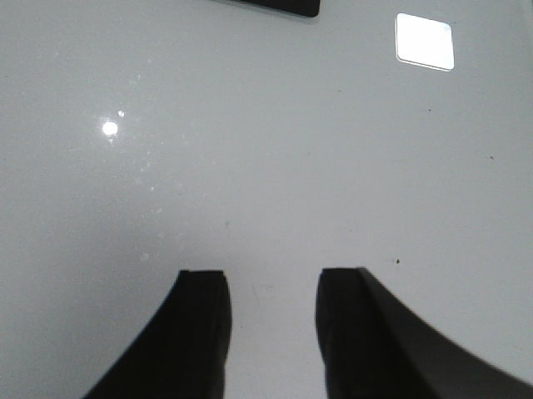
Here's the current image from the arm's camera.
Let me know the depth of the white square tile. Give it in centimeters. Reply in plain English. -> The camera sees the white square tile at a depth of 47.2 centimeters.
